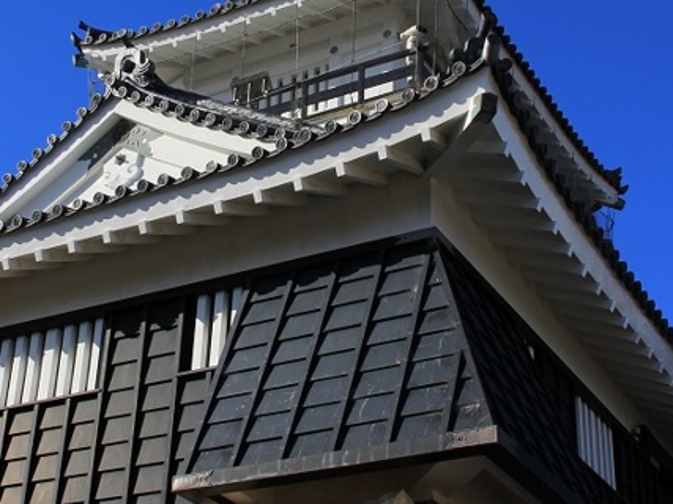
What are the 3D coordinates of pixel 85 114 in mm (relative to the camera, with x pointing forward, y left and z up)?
(13589, 2832, 1556)

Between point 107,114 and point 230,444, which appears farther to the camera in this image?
point 107,114

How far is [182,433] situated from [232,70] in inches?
323

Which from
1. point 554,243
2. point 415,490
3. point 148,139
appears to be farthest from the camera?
point 148,139

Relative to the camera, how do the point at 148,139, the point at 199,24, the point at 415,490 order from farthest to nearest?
the point at 199,24
the point at 148,139
the point at 415,490

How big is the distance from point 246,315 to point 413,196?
171 cm

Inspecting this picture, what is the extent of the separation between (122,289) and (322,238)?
2.09 metres

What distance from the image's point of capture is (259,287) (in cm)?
1024

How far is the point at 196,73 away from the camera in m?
17.5

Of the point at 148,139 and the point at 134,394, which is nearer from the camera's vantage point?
the point at 134,394

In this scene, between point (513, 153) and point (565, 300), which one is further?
point (565, 300)

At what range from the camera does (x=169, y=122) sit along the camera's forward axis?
12932 mm

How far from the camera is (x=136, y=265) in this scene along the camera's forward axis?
36.0 feet

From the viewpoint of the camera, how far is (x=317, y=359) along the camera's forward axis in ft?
30.3

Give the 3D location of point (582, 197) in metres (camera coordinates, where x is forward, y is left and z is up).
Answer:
(18.04, -3.59, 0.81)

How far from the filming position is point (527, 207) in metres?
9.94

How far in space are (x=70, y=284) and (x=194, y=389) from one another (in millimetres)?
1889

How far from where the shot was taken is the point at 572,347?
39.8ft

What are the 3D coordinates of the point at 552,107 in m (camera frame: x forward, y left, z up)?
(16.36, -2.88, 1.93)

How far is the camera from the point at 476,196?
1002 cm

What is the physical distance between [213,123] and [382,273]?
3758mm

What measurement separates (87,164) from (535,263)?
542 cm

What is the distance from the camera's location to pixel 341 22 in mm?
16325
